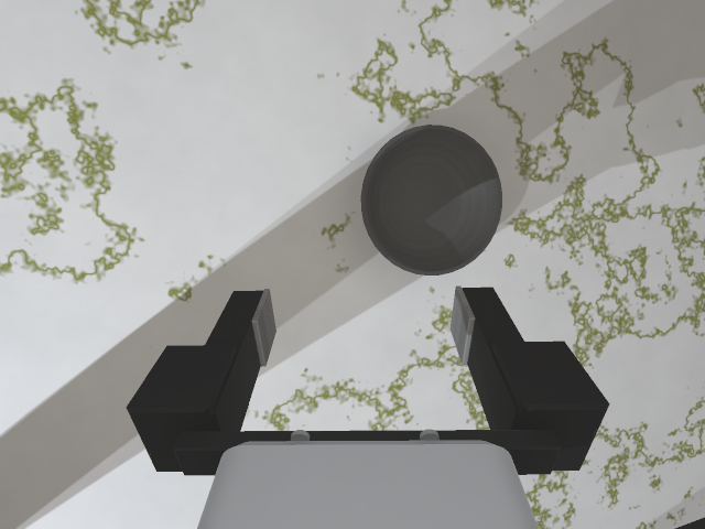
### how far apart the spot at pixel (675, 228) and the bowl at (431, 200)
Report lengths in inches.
9.3

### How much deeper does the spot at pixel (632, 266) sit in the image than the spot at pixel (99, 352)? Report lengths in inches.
2.7

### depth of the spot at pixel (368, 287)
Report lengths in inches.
11.5

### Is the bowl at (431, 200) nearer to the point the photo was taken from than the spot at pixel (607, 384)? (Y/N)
Y

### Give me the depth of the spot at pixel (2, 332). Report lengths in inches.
9.9

